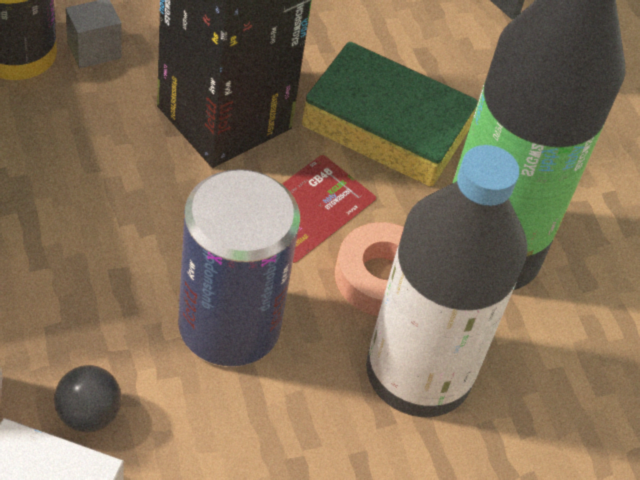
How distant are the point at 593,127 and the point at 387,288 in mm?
152

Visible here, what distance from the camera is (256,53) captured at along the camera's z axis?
84.2cm

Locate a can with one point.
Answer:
(236, 266)

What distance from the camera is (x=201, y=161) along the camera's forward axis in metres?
0.911

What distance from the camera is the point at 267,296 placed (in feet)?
2.479

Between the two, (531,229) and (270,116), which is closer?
(531,229)

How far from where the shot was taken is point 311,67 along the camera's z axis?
0.980 meters

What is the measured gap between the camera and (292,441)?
78.7cm

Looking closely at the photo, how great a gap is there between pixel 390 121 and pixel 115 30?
0.692ft

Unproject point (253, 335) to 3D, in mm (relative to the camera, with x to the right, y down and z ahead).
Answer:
(-40, 58, 784)

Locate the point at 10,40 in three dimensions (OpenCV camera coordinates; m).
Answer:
(-0.217, -0.140, 0.904)

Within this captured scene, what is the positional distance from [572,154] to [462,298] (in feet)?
0.411

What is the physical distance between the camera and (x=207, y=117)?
0.876m

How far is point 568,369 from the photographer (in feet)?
2.764

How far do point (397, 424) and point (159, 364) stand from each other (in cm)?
15.3

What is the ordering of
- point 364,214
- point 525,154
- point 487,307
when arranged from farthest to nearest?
point 364,214 > point 525,154 > point 487,307

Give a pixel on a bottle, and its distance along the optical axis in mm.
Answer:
(448, 288), 698 mm

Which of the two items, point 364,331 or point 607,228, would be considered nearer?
point 364,331

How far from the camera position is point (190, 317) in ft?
2.574
